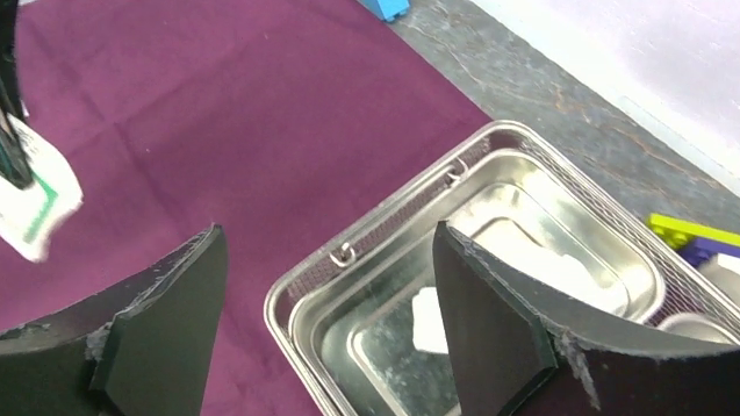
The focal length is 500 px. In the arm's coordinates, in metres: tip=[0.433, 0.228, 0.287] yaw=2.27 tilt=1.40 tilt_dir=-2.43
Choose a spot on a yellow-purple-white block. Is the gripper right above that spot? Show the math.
Yellow-purple-white block: at (733, 249)
Spot straight below the gripper: (365, 372)
Gap right in the image ≈ 0.276 m
Gap up in the image ≈ 0.076 m
Image right, in the arm's axes = (cos(yaw), sin(yaw)) = (cos(2.27), sin(2.27)) = (-0.644, 0.765)
Image up, in the arm's axes = (-sin(yaw), cos(yaw)) = (-0.765, -0.644)
Move = gap right · image right + gap up · image up = 0.276 · (-0.644, 0.765) + 0.076 · (-0.765, -0.644) = (-0.236, 0.162) m
Goal = tip + move = (0.433, 0.228) + (-0.236, 0.162) = (0.197, 0.390) m
Distance to move = √((-0.236)² + 0.162²) = 0.286 m
Lined up (within 0.02 m)? 0.286 ≥ 0.02, so no
